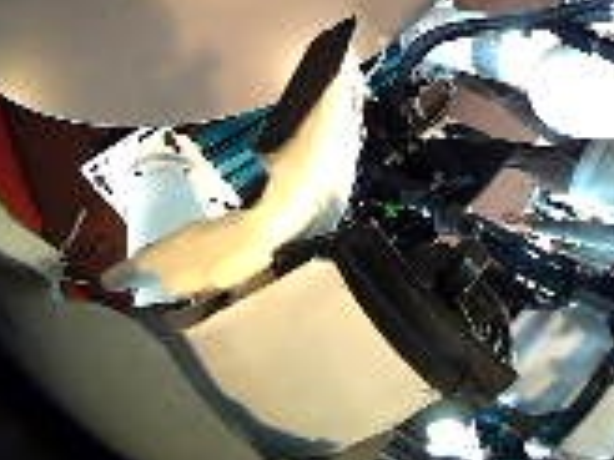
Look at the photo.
> Pixel (451, 61) vs pixel (263, 54): is the first one nearer the camera? (yes/no)
no
> How far does the camera sit from pixel (293, 31) (centimeters)?
roughly 22.3 centimeters
> Need to know the nearer one: pixel (252, 35) or pixel (162, 158).
pixel (252, 35)
> the depth at pixel (237, 54) (centimeters)?
roughly 22.3 centimeters
